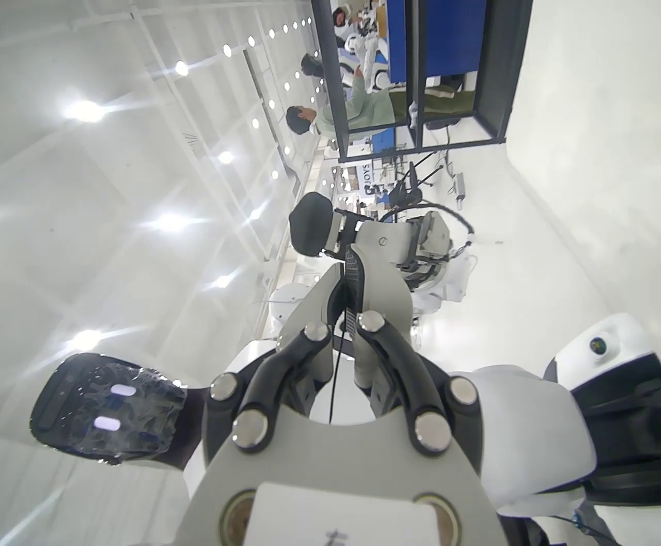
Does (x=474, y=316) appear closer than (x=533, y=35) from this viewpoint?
No

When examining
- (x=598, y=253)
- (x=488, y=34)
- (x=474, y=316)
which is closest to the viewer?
(x=598, y=253)

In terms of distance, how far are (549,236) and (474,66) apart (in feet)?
3.28

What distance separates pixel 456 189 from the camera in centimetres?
296.5

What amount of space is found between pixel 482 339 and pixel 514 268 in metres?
0.82

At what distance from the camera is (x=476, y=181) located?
234.8 cm

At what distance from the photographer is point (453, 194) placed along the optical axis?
10.562ft

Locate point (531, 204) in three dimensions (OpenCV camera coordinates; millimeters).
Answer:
(1237, -376, 1494)

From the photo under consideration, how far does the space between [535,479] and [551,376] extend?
2.392ft

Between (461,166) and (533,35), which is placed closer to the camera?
(533,35)

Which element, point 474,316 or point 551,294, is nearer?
point 551,294

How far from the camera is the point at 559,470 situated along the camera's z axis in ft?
1.05

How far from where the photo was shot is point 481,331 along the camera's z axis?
2239mm

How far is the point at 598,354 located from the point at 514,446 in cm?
51.0

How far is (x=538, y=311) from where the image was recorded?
1.42 meters

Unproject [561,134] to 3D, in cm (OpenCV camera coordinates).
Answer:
(32.8, -18.8, 33.0)

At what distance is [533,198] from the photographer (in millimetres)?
1471

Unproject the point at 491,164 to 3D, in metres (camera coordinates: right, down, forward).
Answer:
(1.334, -0.850, 2.031)

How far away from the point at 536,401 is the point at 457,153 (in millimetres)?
3160

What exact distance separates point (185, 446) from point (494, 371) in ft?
1.86

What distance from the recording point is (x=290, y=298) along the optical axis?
1.896ft

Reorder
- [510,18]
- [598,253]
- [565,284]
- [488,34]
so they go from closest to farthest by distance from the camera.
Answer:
[598,253], [510,18], [488,34], [565,284]

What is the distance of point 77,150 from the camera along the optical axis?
1.97 m
